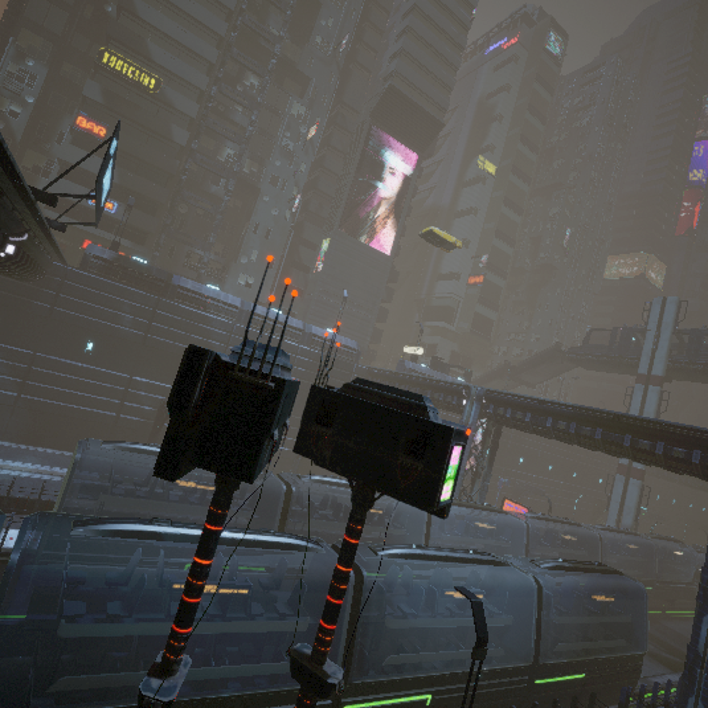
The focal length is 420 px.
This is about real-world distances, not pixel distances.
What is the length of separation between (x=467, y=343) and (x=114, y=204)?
2279 inches

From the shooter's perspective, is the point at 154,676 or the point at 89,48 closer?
the point at 154,676

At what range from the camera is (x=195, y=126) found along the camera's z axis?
1646 inches

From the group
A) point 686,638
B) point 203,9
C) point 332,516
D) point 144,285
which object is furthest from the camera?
point 203,9

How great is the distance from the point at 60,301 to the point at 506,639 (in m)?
30.5

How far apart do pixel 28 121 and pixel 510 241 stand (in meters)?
68.6

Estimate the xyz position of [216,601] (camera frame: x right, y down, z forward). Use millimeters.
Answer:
(-3390, 6023, 10437)

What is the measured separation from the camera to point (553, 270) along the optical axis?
268ft

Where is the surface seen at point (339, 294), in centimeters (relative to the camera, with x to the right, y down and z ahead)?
(-188, -729, 5089)

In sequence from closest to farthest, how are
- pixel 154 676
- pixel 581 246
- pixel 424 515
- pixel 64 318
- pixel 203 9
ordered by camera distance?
pixel 154 676 < pixel 424 515 < pixel 64 318 < pixel 203 9 < pixel 581 246

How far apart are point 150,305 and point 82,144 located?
17.8 m

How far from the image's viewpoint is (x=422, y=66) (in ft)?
169

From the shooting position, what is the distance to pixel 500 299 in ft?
246

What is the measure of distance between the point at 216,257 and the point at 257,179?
33.4 ft

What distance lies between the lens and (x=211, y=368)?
4812 mm

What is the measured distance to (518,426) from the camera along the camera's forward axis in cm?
2724

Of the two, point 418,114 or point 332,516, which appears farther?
point 418,114

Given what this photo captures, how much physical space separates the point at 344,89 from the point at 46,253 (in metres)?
43.8

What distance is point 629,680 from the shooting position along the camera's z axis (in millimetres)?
19691

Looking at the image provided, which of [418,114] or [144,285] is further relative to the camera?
[418,114]

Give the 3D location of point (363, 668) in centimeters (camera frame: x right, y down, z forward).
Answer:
(22, 899, 1261)

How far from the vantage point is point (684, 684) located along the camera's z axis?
17878 mm

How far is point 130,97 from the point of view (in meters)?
36.2
